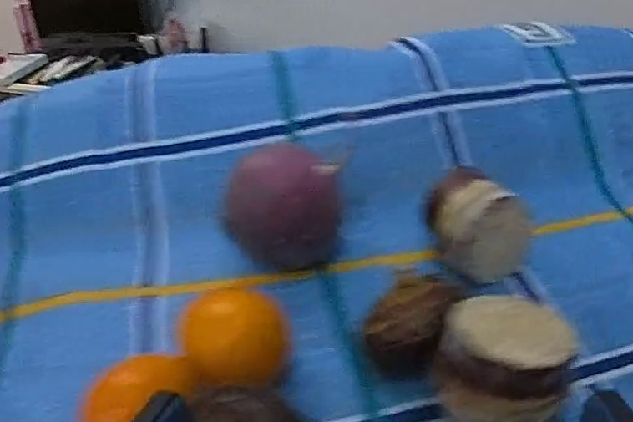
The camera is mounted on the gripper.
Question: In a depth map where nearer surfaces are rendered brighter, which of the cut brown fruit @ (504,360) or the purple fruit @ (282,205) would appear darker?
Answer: the purple fruit

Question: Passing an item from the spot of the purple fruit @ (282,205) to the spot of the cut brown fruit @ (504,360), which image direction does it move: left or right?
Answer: right

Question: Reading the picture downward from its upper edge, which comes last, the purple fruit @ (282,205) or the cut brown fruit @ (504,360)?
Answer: the cut brown fruit

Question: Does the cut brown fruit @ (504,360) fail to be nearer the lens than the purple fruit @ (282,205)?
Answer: no

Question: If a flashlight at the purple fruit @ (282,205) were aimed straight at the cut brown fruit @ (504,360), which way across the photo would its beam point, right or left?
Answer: right

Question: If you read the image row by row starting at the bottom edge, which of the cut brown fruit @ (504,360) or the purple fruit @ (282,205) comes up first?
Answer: the cut brown fruit

